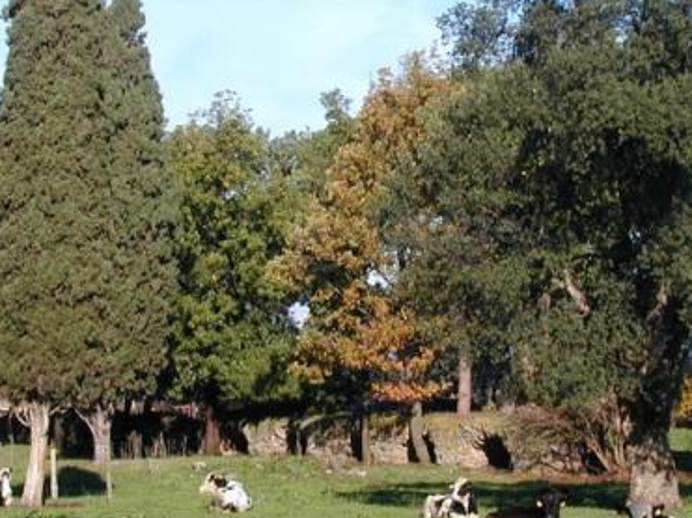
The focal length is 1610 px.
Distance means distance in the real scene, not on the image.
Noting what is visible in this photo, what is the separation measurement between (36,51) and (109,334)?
21.4 feet

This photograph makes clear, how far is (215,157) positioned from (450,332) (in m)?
27.8

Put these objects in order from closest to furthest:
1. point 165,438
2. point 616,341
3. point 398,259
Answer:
point 616,341 → point 398,259 → point 165,438

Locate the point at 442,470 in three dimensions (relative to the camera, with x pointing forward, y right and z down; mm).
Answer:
(53750, 3249, 7084)

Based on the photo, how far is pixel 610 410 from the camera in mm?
49460

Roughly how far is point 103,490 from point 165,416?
26401 mm

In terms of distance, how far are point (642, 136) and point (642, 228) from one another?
286 centimetres

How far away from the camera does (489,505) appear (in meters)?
37.0

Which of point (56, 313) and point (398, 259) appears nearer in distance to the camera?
point (56, 313)

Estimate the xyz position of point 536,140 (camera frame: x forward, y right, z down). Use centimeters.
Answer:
(3241, 386, -240)

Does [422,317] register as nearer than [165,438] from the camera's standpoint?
Yes

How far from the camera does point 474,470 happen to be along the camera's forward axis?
54.1 metres

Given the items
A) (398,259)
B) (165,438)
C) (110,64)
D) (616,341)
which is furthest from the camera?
(165,438)

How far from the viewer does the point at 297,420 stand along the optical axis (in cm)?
6627

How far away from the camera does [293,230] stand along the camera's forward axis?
192 feet

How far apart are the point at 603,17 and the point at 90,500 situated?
16940mm

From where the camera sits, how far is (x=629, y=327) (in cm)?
3188

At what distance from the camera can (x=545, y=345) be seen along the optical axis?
31.9 meters

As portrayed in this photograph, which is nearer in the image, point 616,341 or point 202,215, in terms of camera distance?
point 616,341

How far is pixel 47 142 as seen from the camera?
35572 millimetres

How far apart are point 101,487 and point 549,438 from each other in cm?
1535

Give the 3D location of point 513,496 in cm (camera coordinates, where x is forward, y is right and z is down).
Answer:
(4031, 422, 598)

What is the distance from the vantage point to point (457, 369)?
60.9 metres
